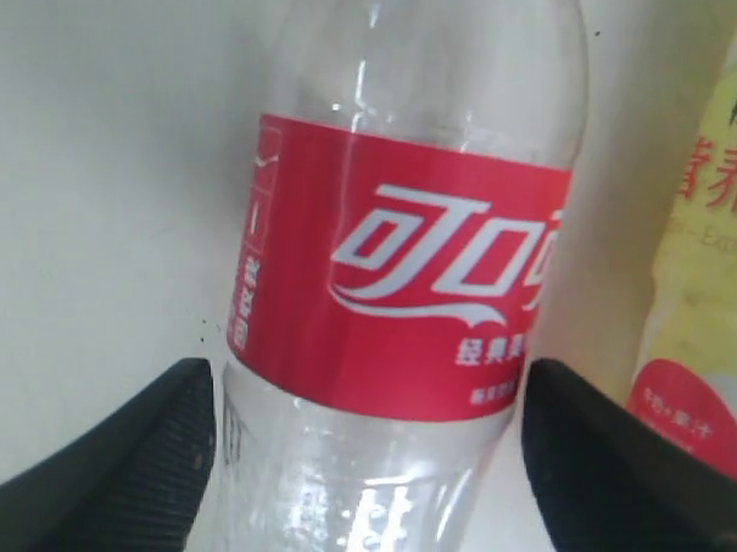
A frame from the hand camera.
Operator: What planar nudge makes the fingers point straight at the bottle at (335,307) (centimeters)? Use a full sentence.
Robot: For the TCP to aim directly at the bottle at (335,307), the required in-plane correction is 0.7 centimetres left and 2.7 centimetres up.
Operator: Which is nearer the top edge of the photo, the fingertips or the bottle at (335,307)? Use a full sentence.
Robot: The bottle at (335,307) is closer to the top edge than the fingertips.
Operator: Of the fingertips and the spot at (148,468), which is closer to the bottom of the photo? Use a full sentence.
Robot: The spot at (148,468) is closer to the bottom edge than the fingertips.
